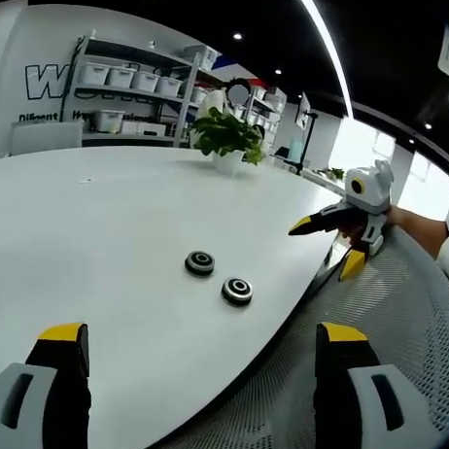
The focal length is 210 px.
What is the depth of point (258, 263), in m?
0.360
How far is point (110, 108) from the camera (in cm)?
211.4
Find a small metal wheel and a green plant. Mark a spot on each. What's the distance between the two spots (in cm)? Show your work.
Small metal wheel: pixel (200, 263), depth ≈ 29.0 cm
Green plant: pixel (226, 134), depth ≈ 85.8 cm
Offset across the image ≈ 49.6 cm
Depth offset = 85.8 - 29.0 = 56.8 cm
Distance = sqrt(offset across the image^2 + depth offset^2) = sqrt(49.6^2 + 56.8^2) = 75.4 cm
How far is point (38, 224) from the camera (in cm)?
28.3
